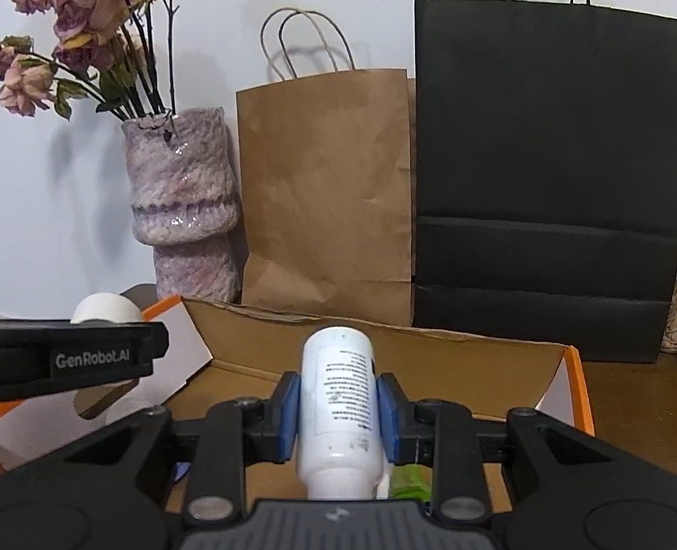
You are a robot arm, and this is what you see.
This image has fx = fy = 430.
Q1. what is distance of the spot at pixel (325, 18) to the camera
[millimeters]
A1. 427 mm

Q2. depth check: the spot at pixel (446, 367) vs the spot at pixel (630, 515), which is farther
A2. The spot at pixel (446, 367)

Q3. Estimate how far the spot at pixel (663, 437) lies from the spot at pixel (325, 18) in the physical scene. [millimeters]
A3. 526 mm

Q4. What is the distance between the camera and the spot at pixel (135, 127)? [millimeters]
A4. 411 mm

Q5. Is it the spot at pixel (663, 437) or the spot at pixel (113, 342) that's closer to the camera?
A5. The spot at pixel (113, 342)

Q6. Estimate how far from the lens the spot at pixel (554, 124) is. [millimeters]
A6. 310 mm

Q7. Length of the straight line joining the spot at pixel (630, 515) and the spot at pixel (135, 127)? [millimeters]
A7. 492 mm

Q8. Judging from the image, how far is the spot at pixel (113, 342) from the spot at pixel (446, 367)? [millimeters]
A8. 230 mm

